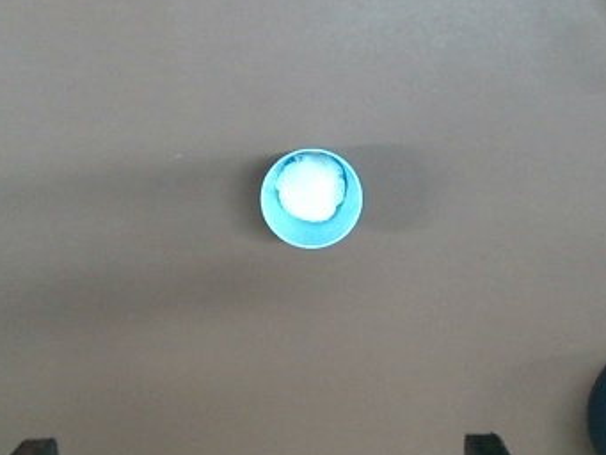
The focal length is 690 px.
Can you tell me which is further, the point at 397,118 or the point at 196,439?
the point at 196,439

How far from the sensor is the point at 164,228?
0.61 m

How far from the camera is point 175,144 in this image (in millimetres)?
595

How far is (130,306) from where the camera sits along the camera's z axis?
63.3 centimetres

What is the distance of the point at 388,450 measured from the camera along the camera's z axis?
658mm

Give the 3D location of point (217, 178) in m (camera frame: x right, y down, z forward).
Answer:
(-0.074, -0.043, 0.601)

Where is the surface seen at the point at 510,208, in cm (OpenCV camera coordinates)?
(18.1, -1.7, 59.7)

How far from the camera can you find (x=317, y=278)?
24.41 inches

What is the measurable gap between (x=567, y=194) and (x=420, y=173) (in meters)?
0.13

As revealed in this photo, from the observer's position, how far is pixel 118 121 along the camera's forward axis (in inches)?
23.31

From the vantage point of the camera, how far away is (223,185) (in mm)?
603

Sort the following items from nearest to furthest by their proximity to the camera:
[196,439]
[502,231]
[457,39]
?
[457,39], [502,231], [196,439]

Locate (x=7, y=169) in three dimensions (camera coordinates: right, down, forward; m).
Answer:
(-0.260, -0.051, 0.606)

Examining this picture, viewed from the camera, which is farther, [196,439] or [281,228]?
[196,439]

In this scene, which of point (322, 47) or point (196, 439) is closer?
point (322, 47)

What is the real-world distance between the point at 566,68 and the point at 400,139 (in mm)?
150

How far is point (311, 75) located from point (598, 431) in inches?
15.94

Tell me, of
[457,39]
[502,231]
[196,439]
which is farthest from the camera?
[196,439]

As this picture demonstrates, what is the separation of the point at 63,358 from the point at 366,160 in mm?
336

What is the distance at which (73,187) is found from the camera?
60.8cm

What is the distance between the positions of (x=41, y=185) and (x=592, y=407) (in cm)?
53.6

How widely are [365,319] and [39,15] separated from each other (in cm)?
38.6

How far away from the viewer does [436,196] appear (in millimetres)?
597
